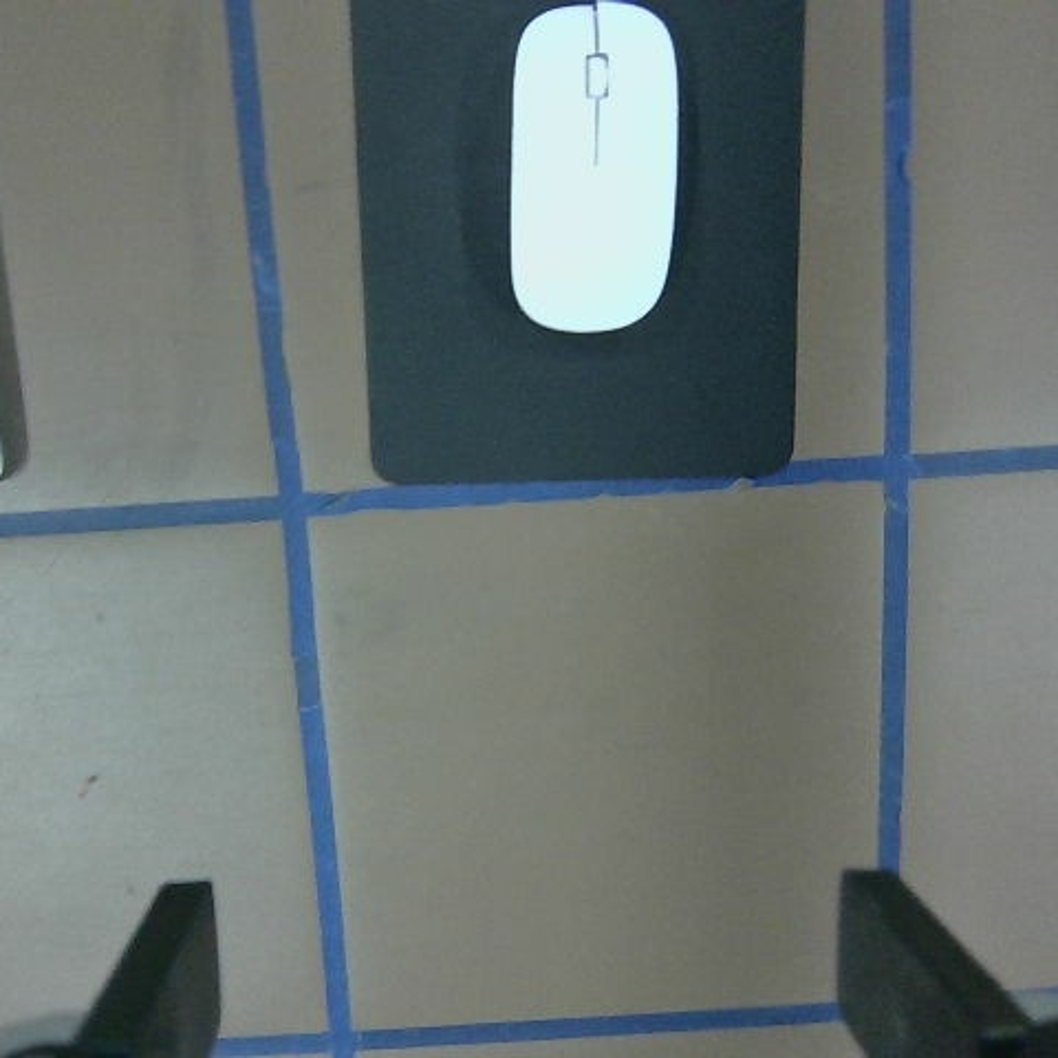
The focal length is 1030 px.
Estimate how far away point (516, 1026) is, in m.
0.449
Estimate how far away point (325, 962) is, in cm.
44.3
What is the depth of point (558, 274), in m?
0.377
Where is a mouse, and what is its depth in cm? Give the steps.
Location: (594, 166)
Opposite edges: (512, 166), (677, 166)
Span in the image = 677 − 512 = 165 px
Physical span ≈ 5.9 cm
Distance = focal length × physical span ÷ span in the image = 1030 × 5.9 ÷ 165 = 36.8 cm
